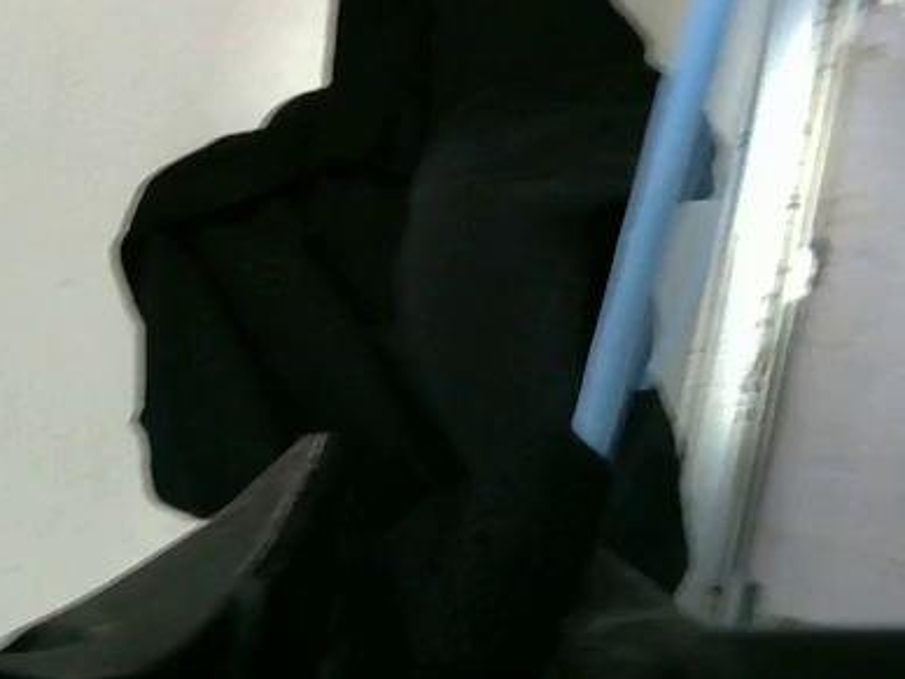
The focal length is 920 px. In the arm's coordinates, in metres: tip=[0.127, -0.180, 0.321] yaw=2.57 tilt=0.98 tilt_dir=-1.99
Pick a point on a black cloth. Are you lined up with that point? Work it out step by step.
Black cloth: pixel (374, 267)
Where the gripper would land if lowered straight down: (595, 465)
Gap right in the picture ≈ -0.105 m
Gap up in the picture ≈ 0.097 m
Picture right, in the arm's axes = (cos(yaw), sin(yaw)) = (cos(2.57), sin(2.57)) = (-0.841, 0.541)
Picture up, in the arm's axes = (-sin(yaw), cos(yaw)) = (-0.541, -0.841)
Move = gap right × picture right + gap up × picture up = -0.105 × (-0.841, 0.541) + 0.097 × (-0.541, -0.841) = (0.036, -0.138) m
New position = tip + move = (0.127, -0.180) + (0.036, -0.138) = (0.163, -0.318) m
Length of the move = √(0.036² + (-0.138)²) = 0.143 m
Lined up (within 0.02 m)? 0.143 ≥ 0.02, so no
